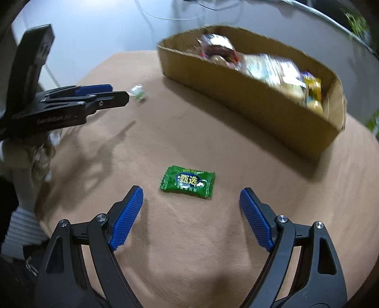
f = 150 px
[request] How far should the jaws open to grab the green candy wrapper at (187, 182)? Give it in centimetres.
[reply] 2.3 centimetres
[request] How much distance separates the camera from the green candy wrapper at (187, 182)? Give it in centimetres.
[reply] 12.7 centimetres
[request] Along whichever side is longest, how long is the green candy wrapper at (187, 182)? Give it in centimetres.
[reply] 4.7 centimetres
